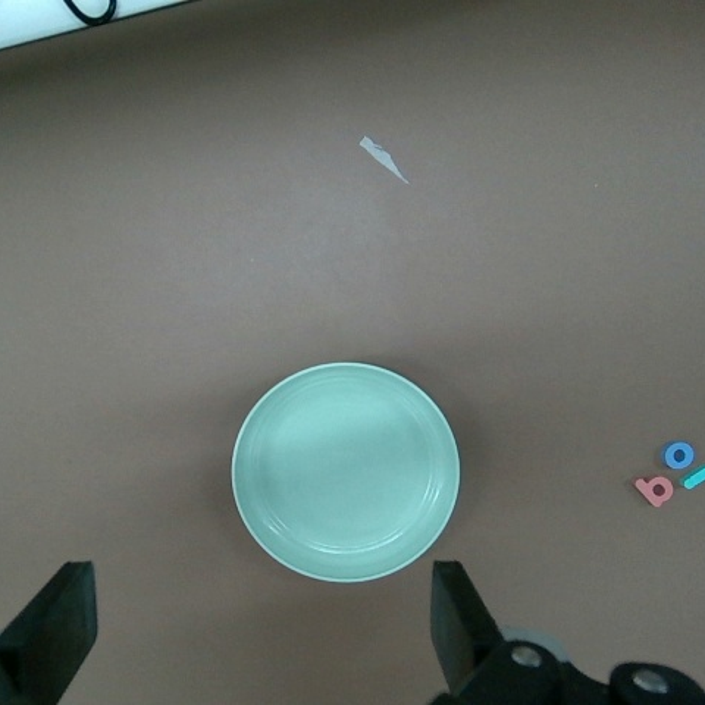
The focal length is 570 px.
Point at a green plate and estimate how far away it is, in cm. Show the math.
Pixel: (347, 461)
Edge pixels: (232, 472), (458, 472)
Size in the image = 458 − 232 = 226 px
Real size ≈ 19.8 cm
Distance from the camera = focal length × real size ÷ size in the image = 570 × 19.8 ÷ 226 = 49.9 cm
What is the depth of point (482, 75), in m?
0.479
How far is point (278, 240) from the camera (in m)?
0.500
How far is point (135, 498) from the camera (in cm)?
53.0
